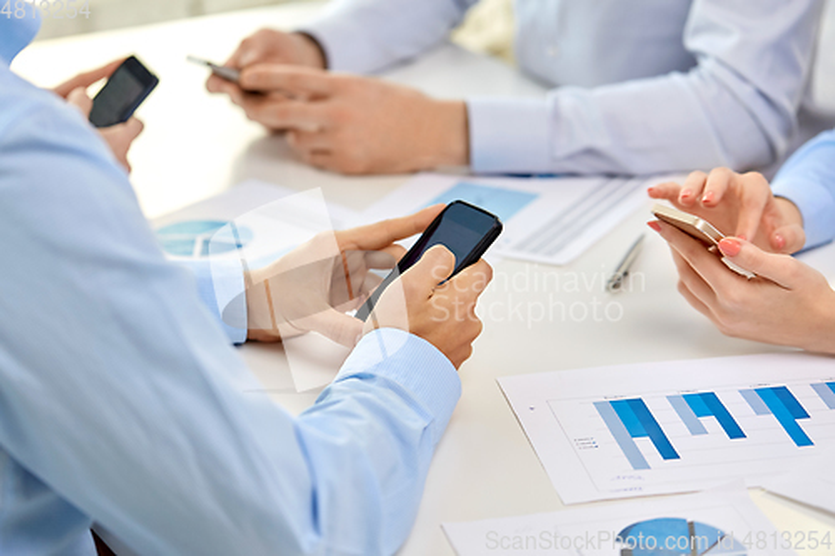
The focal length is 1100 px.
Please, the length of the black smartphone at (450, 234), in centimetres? Somewhere around 13.3 centimetres.
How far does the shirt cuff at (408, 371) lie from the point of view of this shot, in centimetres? The shirt cuff at (408, 371) sits about 80.2 centimetres away.
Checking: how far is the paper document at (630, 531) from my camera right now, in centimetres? That's 75.1 centimetres.
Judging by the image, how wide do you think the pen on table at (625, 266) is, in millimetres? Just about 10 millimetres.
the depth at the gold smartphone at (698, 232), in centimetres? Approximately 89.2 centimetres.
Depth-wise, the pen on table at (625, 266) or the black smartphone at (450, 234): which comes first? It's the black smartphone.
